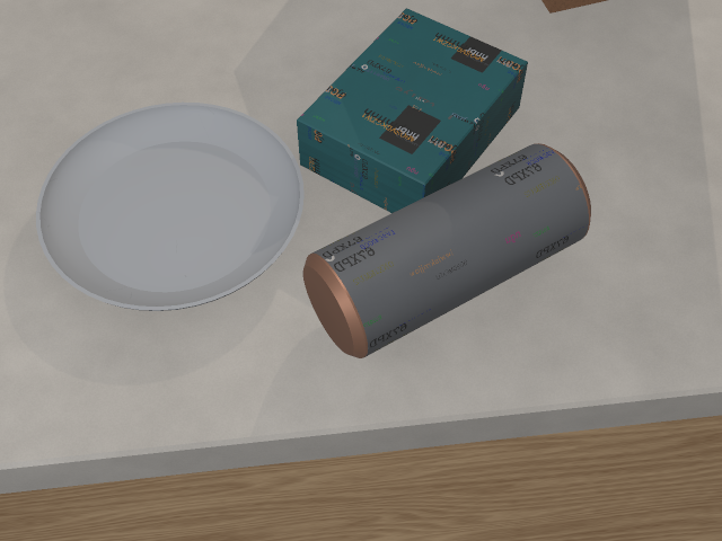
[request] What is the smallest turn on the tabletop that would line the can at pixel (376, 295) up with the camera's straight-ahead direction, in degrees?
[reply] 58
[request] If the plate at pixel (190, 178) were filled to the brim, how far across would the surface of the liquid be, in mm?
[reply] 131
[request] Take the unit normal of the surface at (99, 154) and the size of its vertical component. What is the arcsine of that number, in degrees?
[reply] 59
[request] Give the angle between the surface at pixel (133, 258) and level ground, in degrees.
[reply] 0
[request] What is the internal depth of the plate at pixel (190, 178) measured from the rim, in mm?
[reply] 12
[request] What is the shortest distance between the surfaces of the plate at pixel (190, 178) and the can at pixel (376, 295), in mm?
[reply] 21
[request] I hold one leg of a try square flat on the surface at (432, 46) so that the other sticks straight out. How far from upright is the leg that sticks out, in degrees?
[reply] 0
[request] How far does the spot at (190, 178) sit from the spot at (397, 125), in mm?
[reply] 115
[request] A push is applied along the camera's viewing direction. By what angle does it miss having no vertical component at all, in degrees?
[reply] 55
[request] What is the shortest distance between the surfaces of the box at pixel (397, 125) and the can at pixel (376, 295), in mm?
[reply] 5
